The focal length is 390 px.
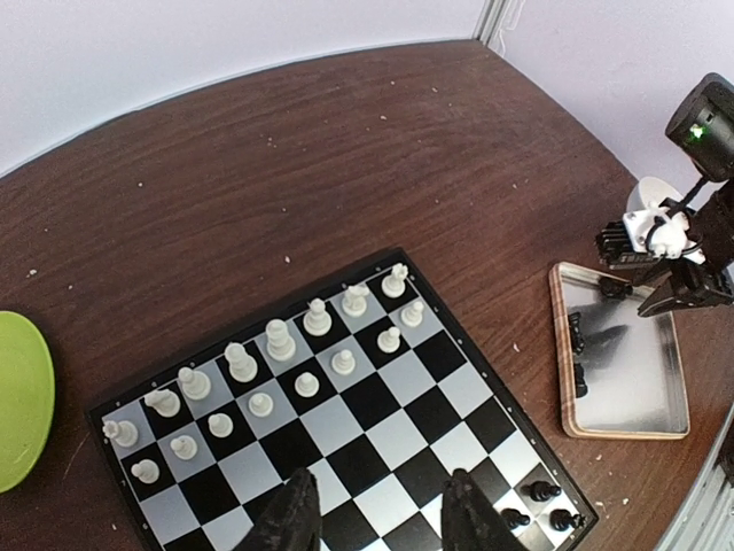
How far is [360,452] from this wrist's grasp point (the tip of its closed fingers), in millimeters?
154

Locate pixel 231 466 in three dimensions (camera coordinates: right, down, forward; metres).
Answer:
(-0.093, 0.115, 0.216)

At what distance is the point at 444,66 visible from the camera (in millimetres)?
524

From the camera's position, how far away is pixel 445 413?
0.850 ft

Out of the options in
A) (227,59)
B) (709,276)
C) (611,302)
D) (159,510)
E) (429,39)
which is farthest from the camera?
(429,39)

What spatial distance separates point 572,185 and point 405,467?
0.393 metres

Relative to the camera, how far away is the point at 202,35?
376 mm

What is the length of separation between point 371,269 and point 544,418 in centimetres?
18.8

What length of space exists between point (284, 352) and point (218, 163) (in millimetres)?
219

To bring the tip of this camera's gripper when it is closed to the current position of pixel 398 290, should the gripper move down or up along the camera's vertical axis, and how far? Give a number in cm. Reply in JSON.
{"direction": "up", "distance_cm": 5.0}

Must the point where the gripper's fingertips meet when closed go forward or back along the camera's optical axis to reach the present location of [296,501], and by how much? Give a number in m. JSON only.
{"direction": "back", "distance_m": 0.019}

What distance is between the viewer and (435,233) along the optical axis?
1.164 ft

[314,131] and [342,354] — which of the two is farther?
[314,131]

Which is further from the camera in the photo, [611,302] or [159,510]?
[611,302]

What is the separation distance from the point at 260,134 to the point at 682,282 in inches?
17.07

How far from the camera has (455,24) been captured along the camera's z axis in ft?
1.947

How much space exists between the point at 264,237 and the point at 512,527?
299mm

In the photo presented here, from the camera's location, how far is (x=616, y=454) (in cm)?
27.8

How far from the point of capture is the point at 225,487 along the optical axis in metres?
0.209

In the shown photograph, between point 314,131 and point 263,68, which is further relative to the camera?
point 263,68

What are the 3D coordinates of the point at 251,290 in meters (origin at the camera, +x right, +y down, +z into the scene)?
(-0.100, 0.004, 0.295)

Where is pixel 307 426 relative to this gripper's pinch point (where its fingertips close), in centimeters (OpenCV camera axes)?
(-4.7, 3.8, 14.6)

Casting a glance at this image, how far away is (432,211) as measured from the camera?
1.207ft

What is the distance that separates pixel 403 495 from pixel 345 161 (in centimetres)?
30.9

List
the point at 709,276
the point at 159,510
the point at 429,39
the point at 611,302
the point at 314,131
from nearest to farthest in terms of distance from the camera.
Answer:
the point at 159,510
the point at 709,276
the point at 611,302
the point at 314,131
the point at 429,39

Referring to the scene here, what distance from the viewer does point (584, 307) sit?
34.7cm

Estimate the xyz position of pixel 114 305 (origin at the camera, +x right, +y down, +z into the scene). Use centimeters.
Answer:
(-21.5, 1.6, 26.6)
